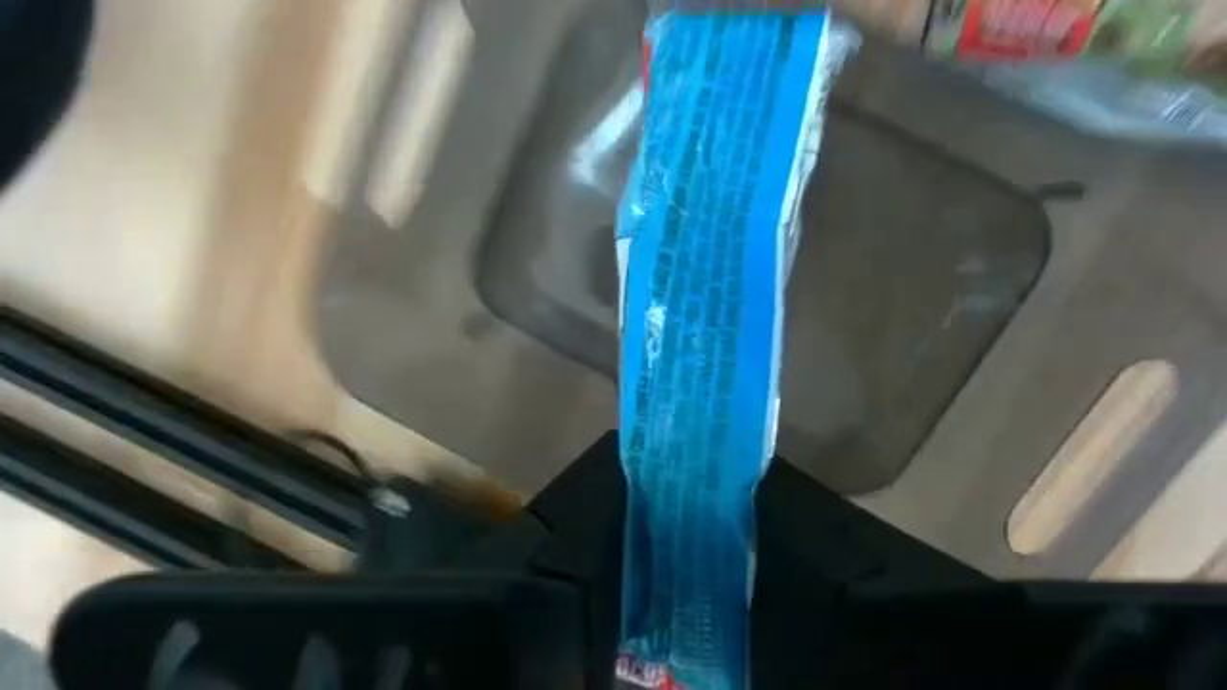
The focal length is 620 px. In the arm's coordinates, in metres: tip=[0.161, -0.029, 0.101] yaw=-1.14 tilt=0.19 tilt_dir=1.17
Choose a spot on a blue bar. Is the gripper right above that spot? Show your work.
Blue bar: pixel (710, 326)
Going straight down, the gripper lands at: (675, 459)
Gap right in the picture ≈ 0.005 m
Gap up in the picture ≈ 0.027 m
Picture right, in the arm's axes = (cos(yaw), sin(yaw)) = (cos(-1.14), sin(-1.14)) = (0.418, -0.909)
Picture up, in the arm's axes = (-sin(yaw), cos(yaw)) = (0.909, 0.418)
Move = gap right * picture right + gap up * picture up = 0.005 * (0.418, -0.909) + 0.027 * (0.909, 0.418) = (0.027, 0.007) m
Goal = tip + move = (0.161, -0.029) + (0.027, 0.007) = (0.188, -0.022) m
Length of the move = sqrt(0.027^2 + 0.007^2) = 0.028 m
Lined up (within 0.02 m)? 0.028 >= 0.02, so no
